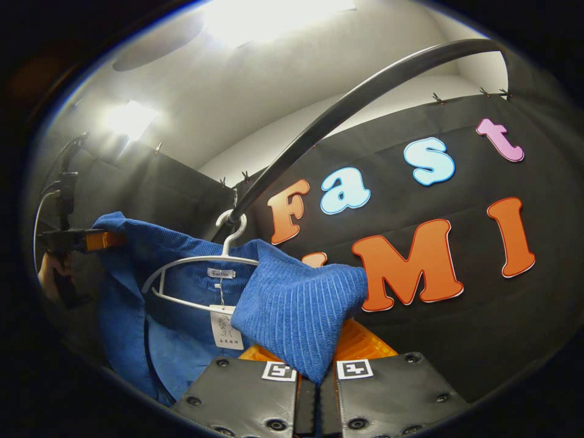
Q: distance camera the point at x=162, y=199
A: 94.5 cm
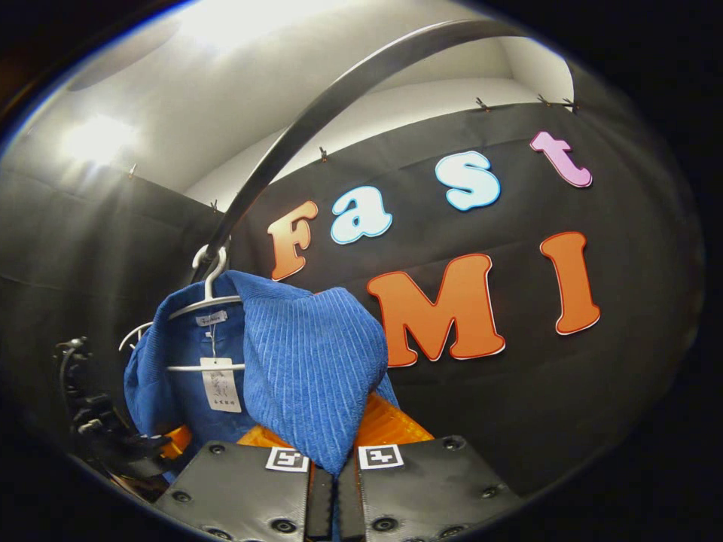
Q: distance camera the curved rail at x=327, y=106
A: 11.3 cm
